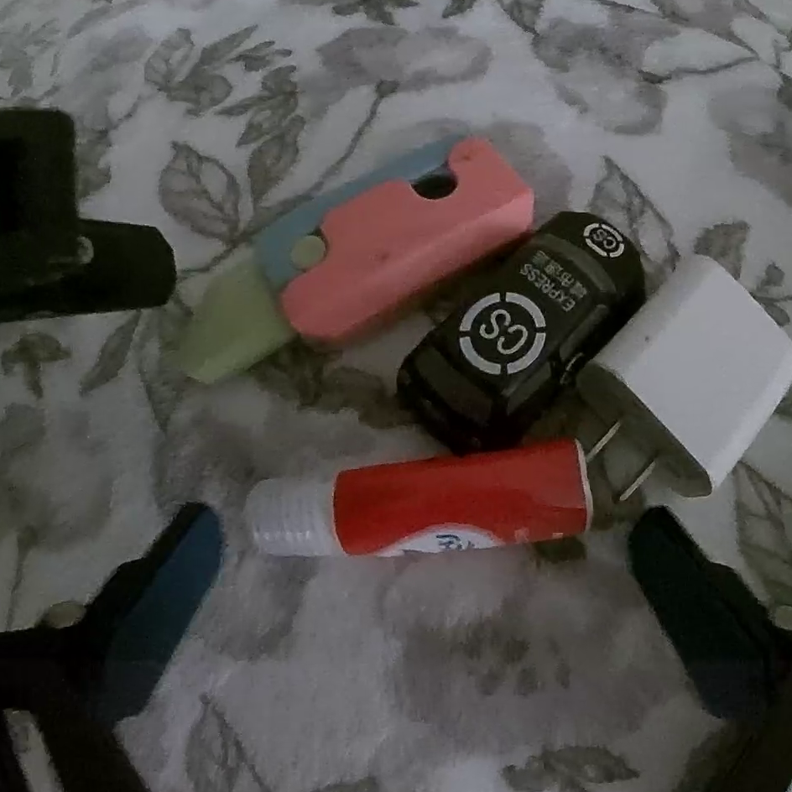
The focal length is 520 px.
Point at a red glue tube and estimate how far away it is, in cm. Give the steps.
Position in the image: (512, 496)
Endpoints: (412, 461), (425, 552)
Apparent size = √((425 - 412)² + (552 - 461)²) = 92 px
True size ≈ 1.9 cm
Distance from the camera = focal length · true size / apparent size = 520 · 1.9 / 92 = 10.7 cm
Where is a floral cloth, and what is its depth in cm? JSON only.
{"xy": [246, 34], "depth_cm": 19.0}
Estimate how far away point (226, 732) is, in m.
0.103
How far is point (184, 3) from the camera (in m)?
0.199
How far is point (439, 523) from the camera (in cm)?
9.9
